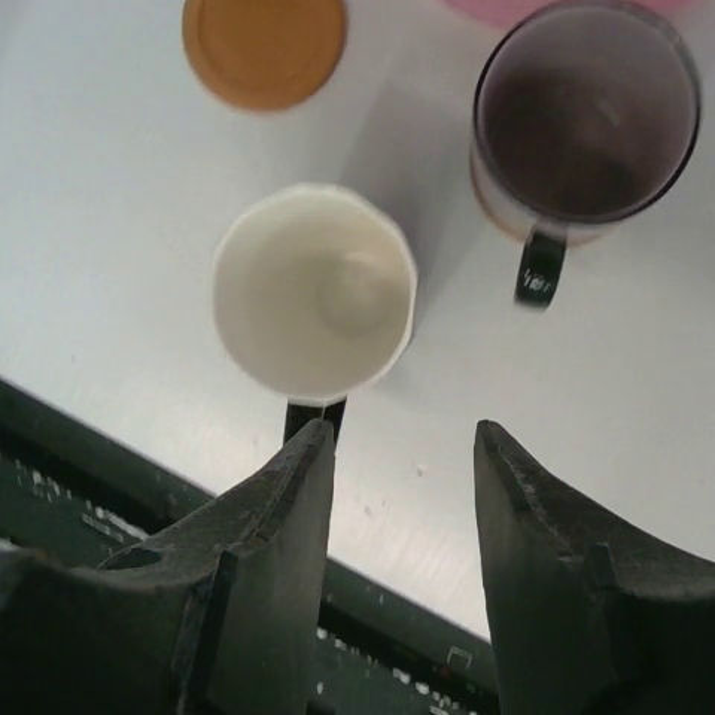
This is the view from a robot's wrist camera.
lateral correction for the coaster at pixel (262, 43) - 78 mm to the left
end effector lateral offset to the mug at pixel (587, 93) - 90 mm to the right
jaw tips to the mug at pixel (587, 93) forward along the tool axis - 220 mm
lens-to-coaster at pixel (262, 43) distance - 349 mm
